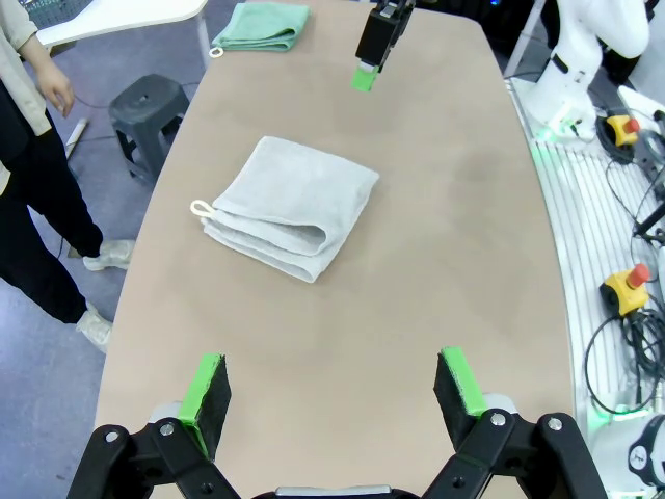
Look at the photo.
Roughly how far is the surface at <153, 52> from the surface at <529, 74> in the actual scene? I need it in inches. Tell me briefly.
Close to 97.4 inches.
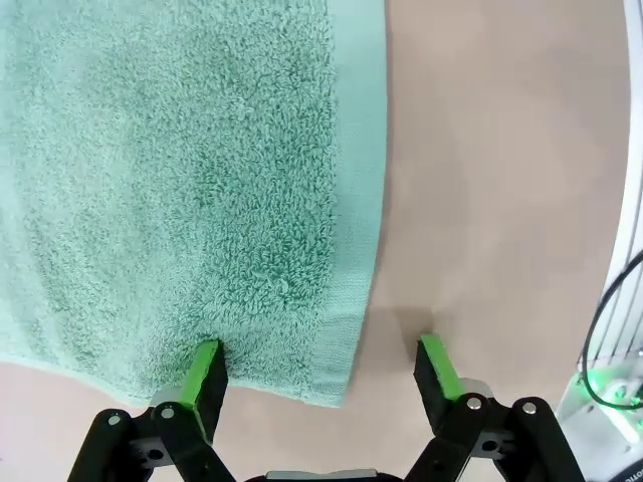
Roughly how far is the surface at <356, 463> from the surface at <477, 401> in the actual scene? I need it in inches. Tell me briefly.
Close to 4.4 inches.
